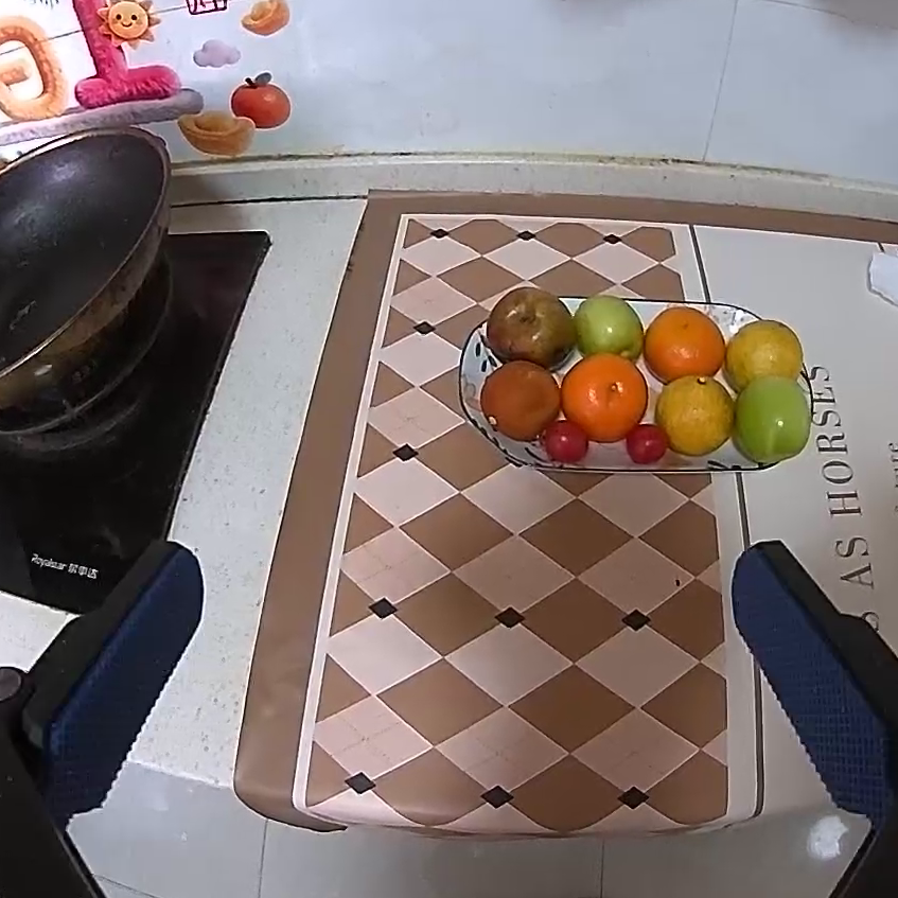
If the brown pear and the black wok were packed in a box in reverse order from how the photo shows them, which side would the black wok be on, left or right? Format: JSON
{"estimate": "right"}
If a printed copy of the photo were rotated by 180 degrees once, where would the black wok be, left or right? Format: JSON
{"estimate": "right"}
